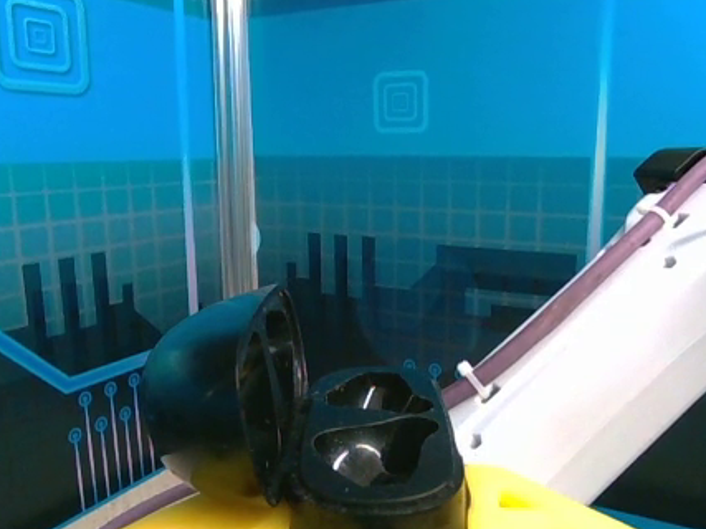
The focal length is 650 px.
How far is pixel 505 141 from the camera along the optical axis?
749mm

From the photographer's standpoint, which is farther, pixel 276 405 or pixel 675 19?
pixel 675 19

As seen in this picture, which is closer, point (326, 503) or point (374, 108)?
point (326, 503)

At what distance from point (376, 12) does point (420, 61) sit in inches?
3.45

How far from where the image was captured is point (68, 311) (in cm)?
74.3

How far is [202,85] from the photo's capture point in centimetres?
89.2

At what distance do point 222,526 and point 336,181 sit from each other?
81.4 cm

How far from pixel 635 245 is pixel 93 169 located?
0.666m

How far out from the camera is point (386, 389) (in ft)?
0.319

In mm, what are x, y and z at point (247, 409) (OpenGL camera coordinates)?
(-12, -17, -74)

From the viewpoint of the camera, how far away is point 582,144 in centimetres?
70.5

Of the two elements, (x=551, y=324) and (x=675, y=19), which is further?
(x=675, y=19)

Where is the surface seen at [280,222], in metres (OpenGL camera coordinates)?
(-0.104, 0.060, -0.929)

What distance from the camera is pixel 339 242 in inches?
34.88

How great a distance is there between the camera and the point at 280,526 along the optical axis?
72 mm

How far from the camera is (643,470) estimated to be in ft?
2.375

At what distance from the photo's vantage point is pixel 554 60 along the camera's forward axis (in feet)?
2.311

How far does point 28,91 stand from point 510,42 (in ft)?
1.721

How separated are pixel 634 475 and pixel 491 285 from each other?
0.274 metres

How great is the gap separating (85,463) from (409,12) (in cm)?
67.0

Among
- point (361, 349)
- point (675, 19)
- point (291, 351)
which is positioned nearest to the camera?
point (291, 351)

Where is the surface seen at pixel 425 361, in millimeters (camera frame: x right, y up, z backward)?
(96, -128, -848)

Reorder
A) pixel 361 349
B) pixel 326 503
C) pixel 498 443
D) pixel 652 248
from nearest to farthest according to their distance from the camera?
pixel 326 503 → pixel 498 443 → pixel 652 248 → pixel 361 349
